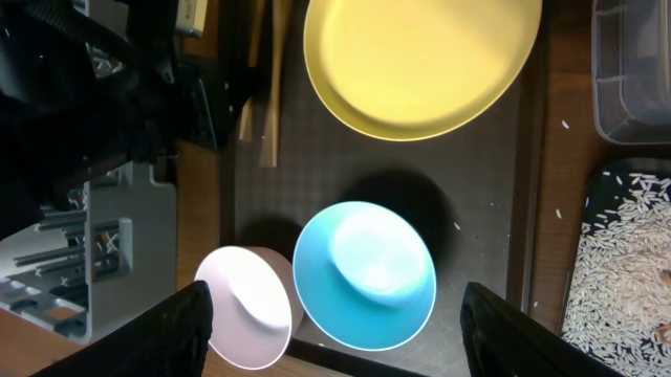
- Determine how far the end effector tips are from the light blue bowl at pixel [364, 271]. Report lengths in centimeters. Digits only.
= 22.6
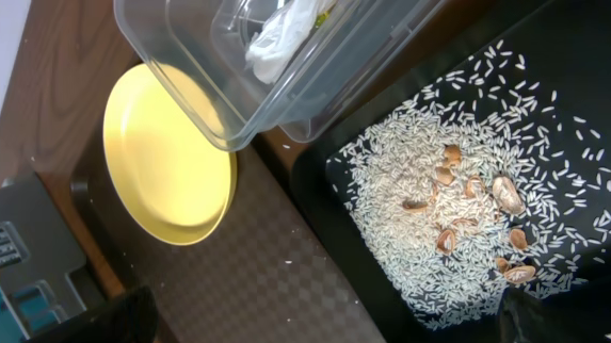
- Determine how far the end effector tips are from the yellow plate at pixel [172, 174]. Report lengths in centimeters. Digits only.
= 32.6
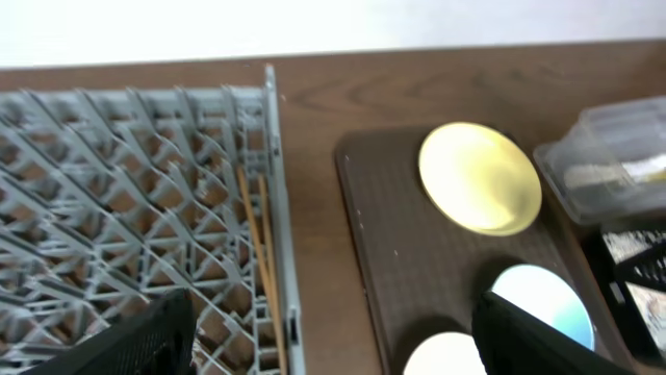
- Determine how far the end effector tips are from the bowl at pixel [528, 285]. Report lengths in centimeters. Digits only.
= 39.9
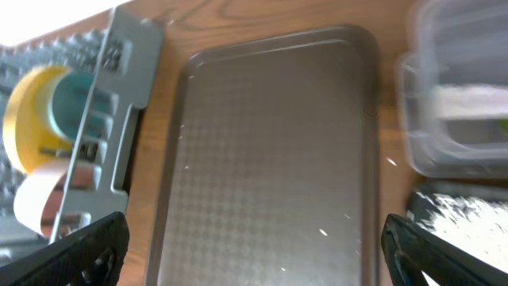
- Determine how far the end effector tips are from the yellow plate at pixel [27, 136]. Report lengths in centimeters. Digits only.
= 42.5
